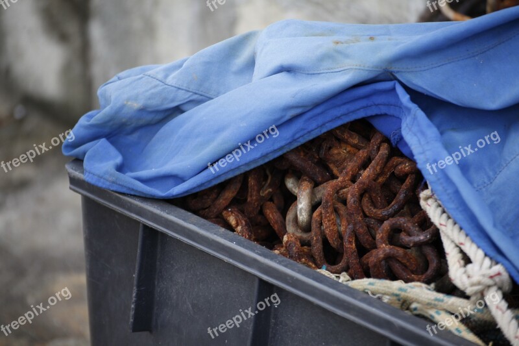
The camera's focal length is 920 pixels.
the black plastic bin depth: 110.6 cm
